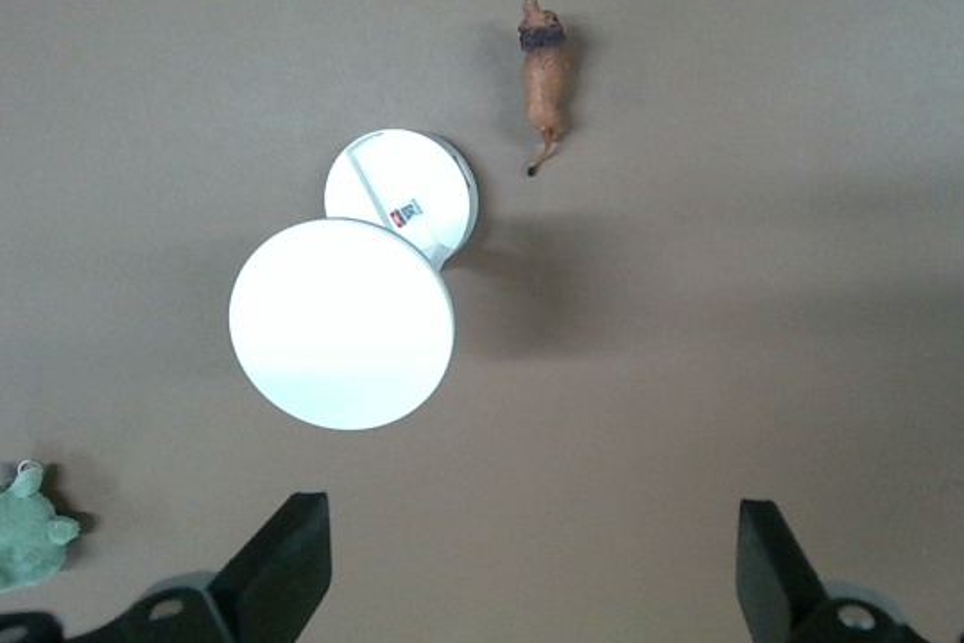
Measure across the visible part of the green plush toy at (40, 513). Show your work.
Real size: about 10.9 cm
Endpoints: (40, 462), (40, 581)
Size in pixels = 581 - 462 = 119 px
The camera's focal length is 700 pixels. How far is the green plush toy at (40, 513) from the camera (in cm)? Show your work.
Depth = focal length * real size / size in pixels = 700 * 10.9 / 119 = 64.1 cm
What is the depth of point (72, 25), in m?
0.567
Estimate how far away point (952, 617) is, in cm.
63.5
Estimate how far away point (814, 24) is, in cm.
54.2
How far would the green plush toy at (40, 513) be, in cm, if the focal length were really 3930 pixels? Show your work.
Depth = focal length * real size / size in pixels = 3930 * 10.9 / 119 = 360.0 cm
